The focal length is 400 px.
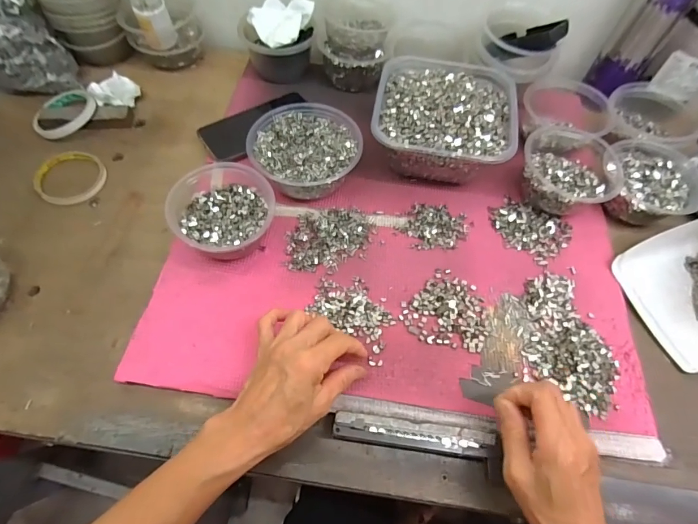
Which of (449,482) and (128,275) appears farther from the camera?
(128,275)

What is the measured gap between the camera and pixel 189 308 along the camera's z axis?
0.426 metres

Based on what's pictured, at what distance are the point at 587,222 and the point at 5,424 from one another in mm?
665

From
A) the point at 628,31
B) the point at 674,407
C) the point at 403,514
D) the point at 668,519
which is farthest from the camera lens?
the point at 403,514

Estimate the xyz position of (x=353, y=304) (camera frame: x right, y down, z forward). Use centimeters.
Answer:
(0.5, 4.6, 43.2)

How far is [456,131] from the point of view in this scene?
0.461 metres

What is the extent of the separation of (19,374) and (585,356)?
55.6 cm

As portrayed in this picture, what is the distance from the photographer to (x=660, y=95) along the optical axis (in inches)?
21.17

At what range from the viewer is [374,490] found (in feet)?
1.180

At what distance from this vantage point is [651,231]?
483mm

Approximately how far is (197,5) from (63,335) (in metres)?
0.527

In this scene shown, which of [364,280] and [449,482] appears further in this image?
[364,280]

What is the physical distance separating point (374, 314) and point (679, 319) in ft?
1.115

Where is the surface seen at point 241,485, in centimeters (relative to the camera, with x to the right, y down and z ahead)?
(-25.0, 52.0, 92.6)

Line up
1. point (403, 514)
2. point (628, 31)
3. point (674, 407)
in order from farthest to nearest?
point (403, 514) → point (628, 31) → point (674, 407)

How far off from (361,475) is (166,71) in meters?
0.641

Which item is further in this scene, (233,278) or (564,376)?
(233,278)

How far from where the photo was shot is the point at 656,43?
529 mm

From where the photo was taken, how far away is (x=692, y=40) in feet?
1.727

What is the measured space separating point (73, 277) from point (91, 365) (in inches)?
4.49

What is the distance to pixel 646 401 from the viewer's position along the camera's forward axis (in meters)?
0.392

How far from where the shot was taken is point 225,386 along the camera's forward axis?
39.3 centimetres

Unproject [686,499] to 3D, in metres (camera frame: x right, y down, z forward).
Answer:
(0.305, 0.214, 0.359)
